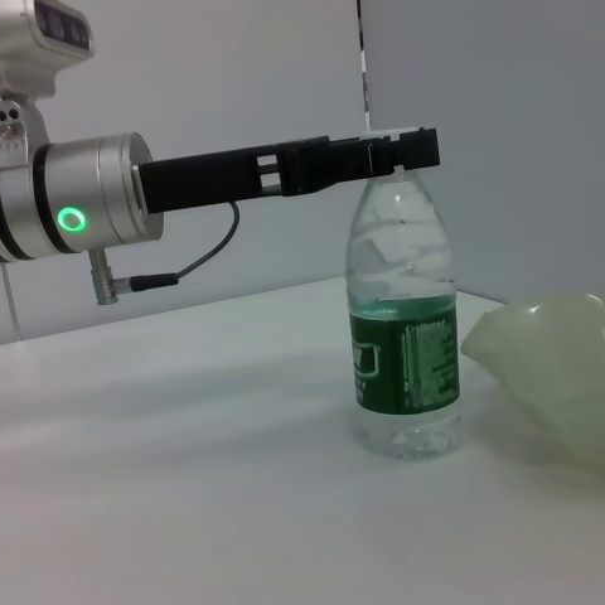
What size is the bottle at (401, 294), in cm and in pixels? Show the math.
Real size: about 15.8 cm
Edge pixels: (395, 169), (410, 457)
Size in pixels = sqrt((410 - 395)^2 + (457 - 169)^2) = 288 px
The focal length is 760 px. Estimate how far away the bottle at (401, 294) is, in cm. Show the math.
Depth = focal length * real size / size in pixels = 760 * 15.8 / 288 = 41.7 cm
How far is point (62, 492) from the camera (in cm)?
42.6
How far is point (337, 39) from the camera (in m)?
0.85
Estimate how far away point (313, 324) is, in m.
0.71
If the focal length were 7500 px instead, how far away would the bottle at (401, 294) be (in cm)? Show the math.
Depth = focal length * real size / size in pixels = 7500 * 15.8 / 288 = 411.5 cm
